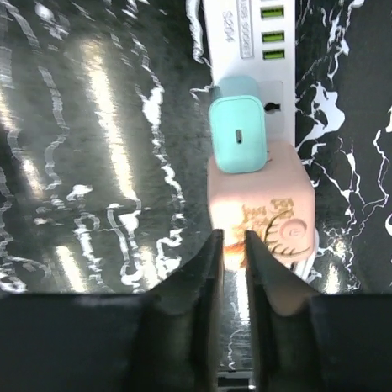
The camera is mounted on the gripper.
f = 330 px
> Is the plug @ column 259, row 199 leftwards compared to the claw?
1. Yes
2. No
2
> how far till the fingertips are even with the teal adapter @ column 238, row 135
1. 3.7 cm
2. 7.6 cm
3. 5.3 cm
3
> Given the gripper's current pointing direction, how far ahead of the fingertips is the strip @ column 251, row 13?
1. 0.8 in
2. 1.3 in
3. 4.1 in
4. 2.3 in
3
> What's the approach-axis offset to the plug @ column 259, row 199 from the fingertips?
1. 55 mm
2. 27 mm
2
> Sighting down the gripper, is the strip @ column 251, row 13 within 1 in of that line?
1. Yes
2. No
2
